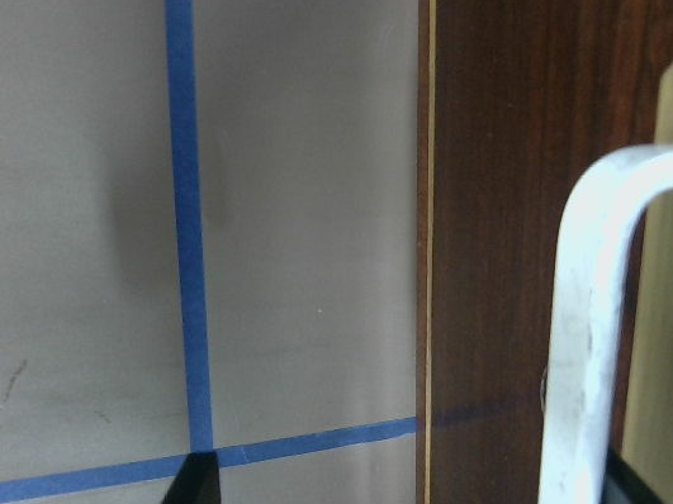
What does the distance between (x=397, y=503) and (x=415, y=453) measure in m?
0.03

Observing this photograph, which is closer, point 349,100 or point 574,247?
point 574,247

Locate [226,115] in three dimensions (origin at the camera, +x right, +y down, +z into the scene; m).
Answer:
(-0.044, -0.055, 0.238)

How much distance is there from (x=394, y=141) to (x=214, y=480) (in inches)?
6.68

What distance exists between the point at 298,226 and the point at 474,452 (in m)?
0.12

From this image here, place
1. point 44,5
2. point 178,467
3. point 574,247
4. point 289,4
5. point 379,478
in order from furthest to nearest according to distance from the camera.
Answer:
point 379,478
point 178,467
point 289,4
point 44,5
point 574,247

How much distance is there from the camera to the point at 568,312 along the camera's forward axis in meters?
0.12

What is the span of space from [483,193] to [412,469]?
162 millimetres

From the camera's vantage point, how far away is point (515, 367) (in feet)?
0.70

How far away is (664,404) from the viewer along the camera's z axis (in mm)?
139

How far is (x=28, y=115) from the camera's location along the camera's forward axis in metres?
0.22

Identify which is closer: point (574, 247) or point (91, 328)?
point (574, 247)

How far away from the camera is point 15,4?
20.9cm

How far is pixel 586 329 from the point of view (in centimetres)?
11.9

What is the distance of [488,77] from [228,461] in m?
0.20

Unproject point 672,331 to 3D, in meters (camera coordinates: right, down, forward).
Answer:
(0.078, 0.018, 0.134)

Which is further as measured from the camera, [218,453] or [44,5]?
[218,453]

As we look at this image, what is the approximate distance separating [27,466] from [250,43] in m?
0.20

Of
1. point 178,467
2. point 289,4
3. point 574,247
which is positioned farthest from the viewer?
point 178,467

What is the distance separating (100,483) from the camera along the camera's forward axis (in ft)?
0.84

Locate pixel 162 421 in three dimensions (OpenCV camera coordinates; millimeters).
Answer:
(-76, 74, 259)

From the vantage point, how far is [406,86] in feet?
0.85

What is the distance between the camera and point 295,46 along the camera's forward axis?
24.1 cm
